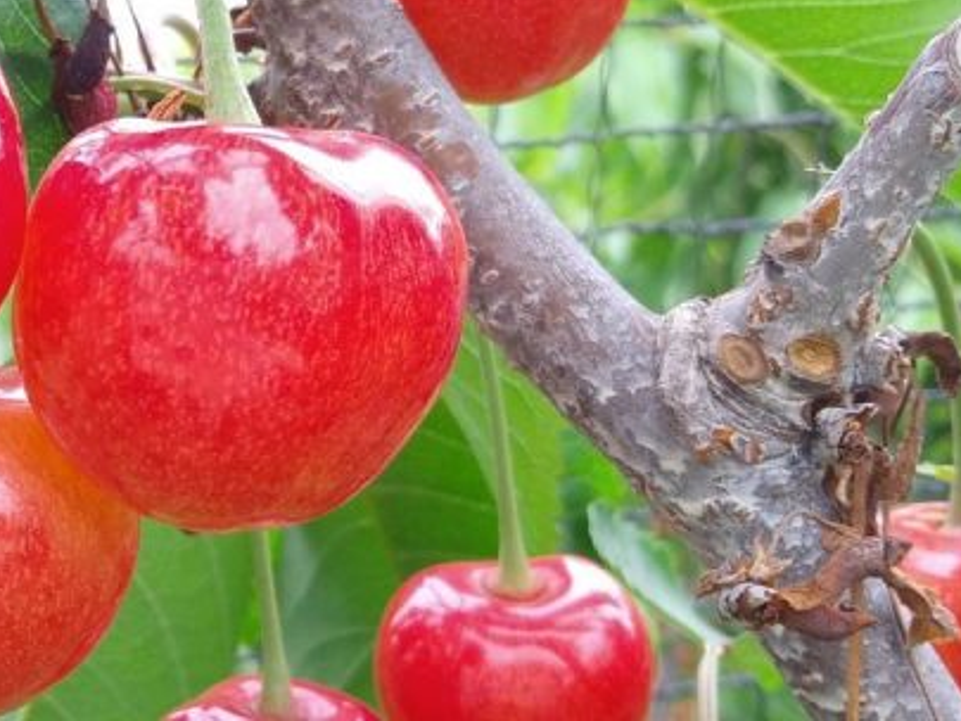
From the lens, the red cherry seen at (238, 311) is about 16 centimeters away.
